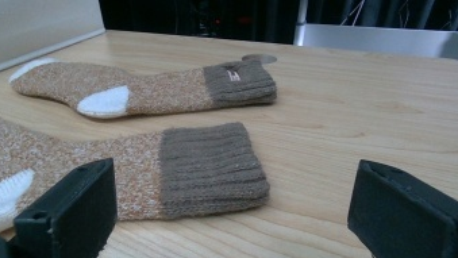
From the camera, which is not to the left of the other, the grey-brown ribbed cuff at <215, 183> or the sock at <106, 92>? the grey-brown ribbed cuff
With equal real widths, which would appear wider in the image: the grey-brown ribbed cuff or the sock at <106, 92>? the grey-brown ribbed cuff
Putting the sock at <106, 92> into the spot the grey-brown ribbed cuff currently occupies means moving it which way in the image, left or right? right
